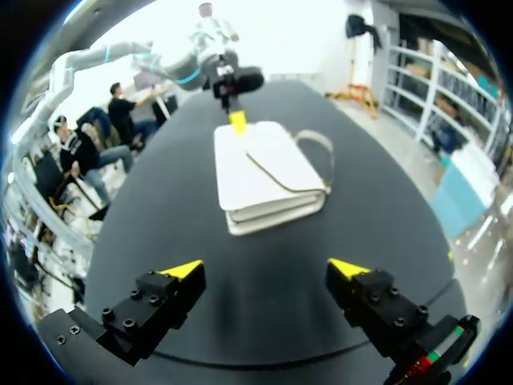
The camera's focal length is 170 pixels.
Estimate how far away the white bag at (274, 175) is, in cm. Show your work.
True size ~ 13.0 cm
Edges: (217, 181), (315, 171)
Size in pixels = sqrt((315 - 217)**2 + (181 - 171)**2) = 99 px
Depth = focal length * true size / size in pixels = 170 * 13.0 / 99 = 22.3 cm
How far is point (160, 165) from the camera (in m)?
0.36
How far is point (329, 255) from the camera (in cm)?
19.7
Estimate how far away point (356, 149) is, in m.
0.34
